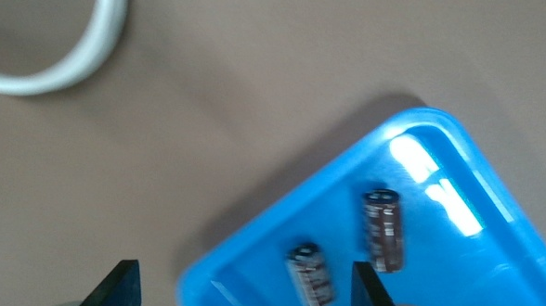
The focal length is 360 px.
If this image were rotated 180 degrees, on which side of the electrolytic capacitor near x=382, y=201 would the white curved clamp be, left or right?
right
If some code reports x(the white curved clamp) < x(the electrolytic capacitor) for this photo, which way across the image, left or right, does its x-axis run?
right
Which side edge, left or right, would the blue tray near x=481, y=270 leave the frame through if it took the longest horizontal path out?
left
